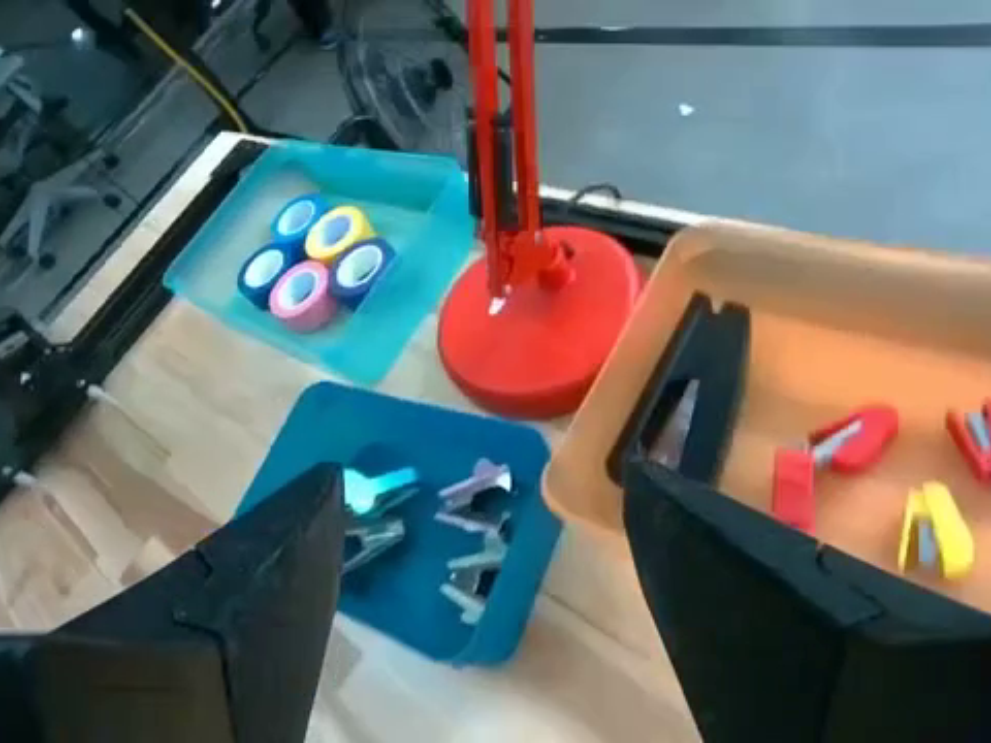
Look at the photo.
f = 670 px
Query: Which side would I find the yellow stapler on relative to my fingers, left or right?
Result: right
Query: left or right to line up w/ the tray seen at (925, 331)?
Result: right
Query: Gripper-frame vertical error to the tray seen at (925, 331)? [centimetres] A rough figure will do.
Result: down: 5 centimeters
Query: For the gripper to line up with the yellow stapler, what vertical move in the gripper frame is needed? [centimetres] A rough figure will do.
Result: down: 11 centimeters
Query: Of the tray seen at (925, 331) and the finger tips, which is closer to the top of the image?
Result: the tray seen at (925, 331)
